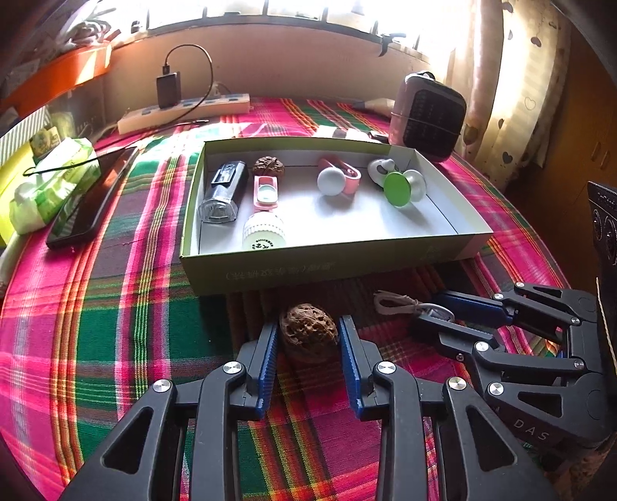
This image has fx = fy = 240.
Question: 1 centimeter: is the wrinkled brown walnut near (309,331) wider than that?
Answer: Yes.

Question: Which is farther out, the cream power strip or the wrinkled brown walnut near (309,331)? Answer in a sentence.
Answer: It would be the cream power strip.

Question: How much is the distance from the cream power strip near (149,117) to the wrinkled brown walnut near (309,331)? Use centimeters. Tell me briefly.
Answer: Somewhere around 43.6 centimeters.

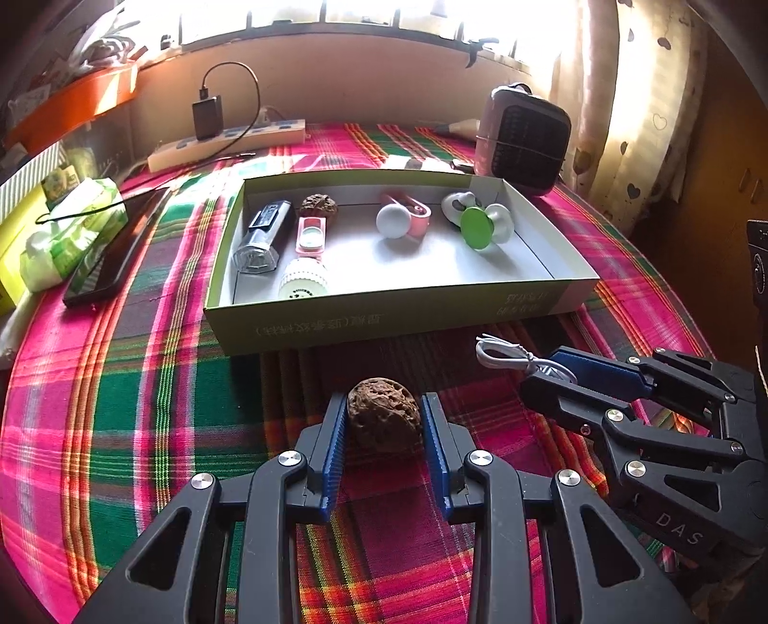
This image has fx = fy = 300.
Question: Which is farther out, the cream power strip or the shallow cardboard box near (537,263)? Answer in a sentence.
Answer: It would be the cream power strip.

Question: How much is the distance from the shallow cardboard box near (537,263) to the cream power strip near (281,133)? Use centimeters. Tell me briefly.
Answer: Somewhere around 36.6 centimeters.

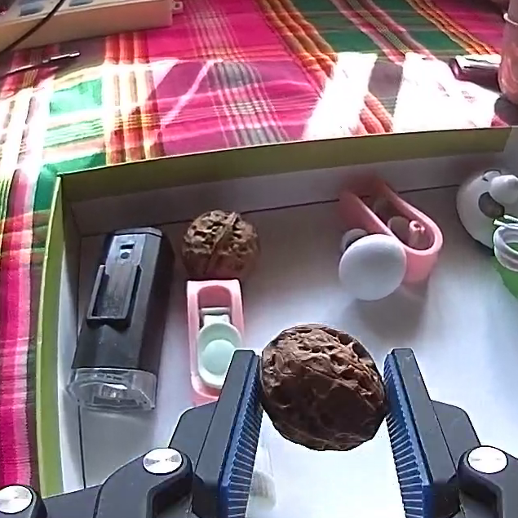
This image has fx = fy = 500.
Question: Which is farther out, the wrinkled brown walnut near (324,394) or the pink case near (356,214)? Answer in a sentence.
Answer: It would be the pink case.

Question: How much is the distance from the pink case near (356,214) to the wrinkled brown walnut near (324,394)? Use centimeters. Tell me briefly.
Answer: Somewhere around 11.3 centimeters.

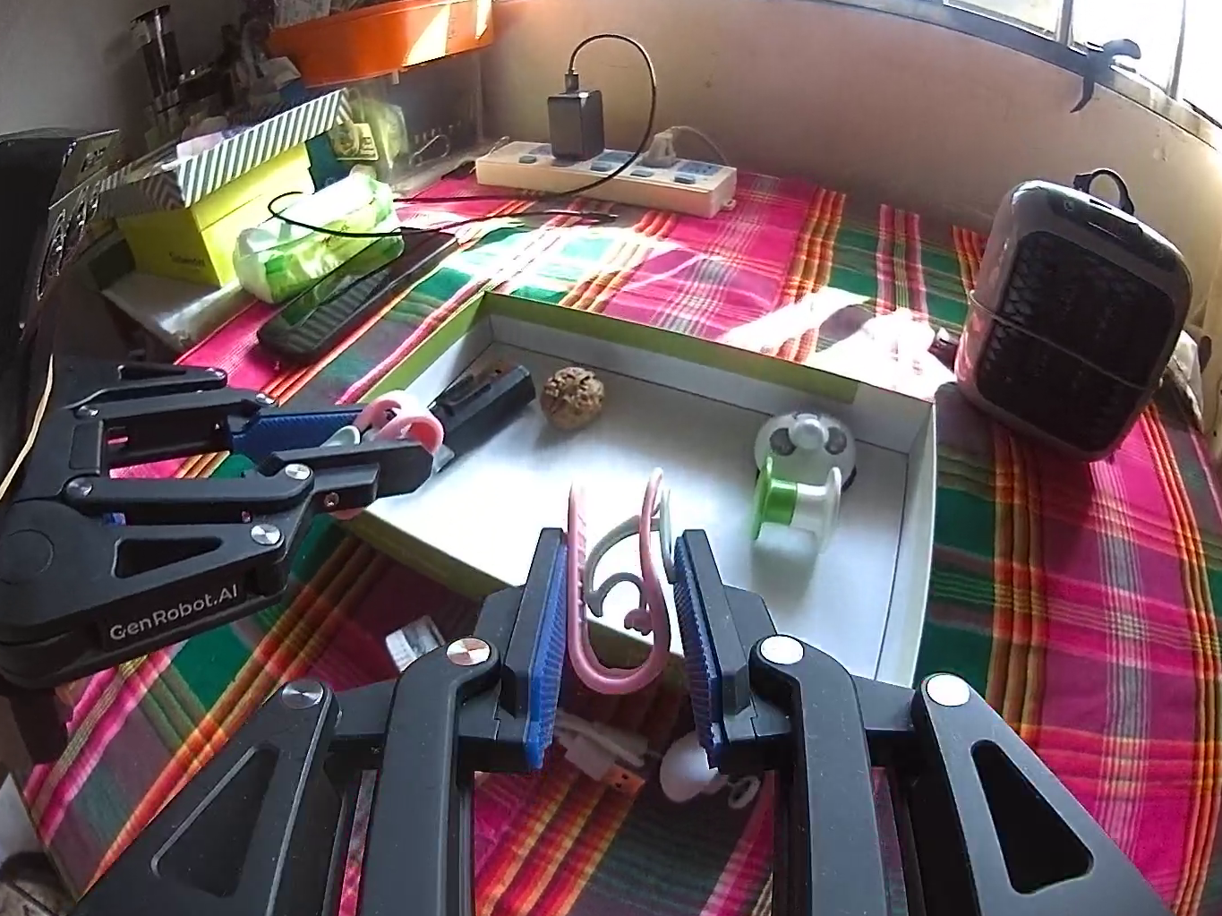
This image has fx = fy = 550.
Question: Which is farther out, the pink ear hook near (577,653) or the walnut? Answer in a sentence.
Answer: It would be the walnut.

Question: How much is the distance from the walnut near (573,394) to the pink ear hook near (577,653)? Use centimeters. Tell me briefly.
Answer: Somewhere around 15.6 centimeters.

